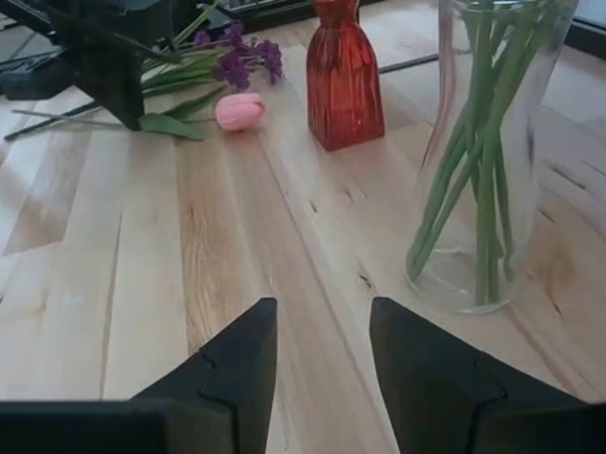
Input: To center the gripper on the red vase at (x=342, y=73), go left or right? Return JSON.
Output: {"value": "right"}
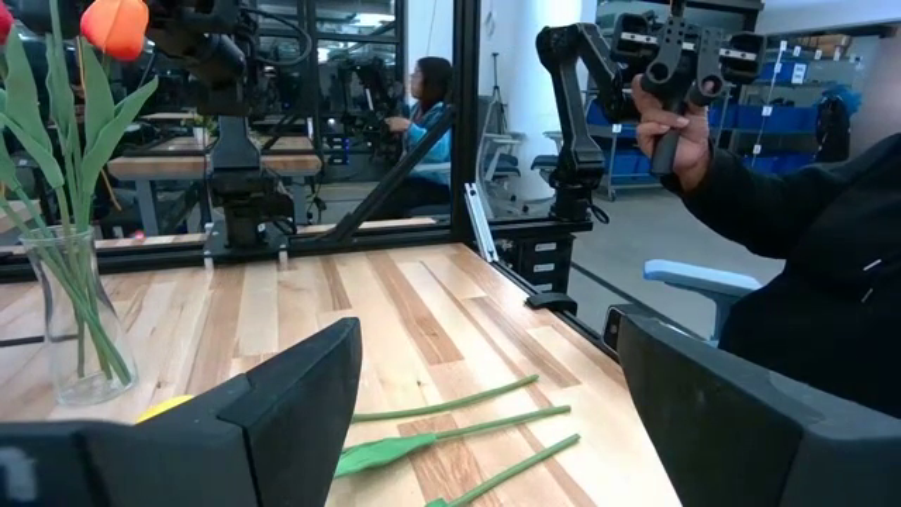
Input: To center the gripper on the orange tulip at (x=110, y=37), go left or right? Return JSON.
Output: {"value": "left"}
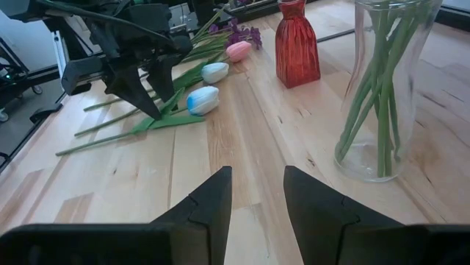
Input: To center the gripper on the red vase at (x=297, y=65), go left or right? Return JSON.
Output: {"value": "right"}
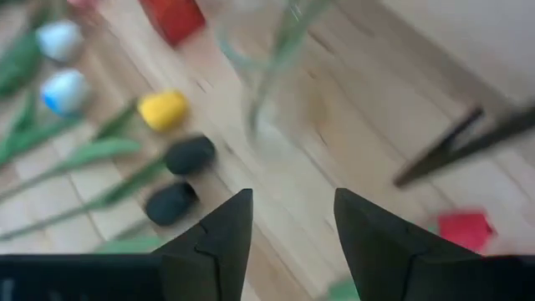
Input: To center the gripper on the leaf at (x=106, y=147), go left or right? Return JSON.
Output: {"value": "left"}
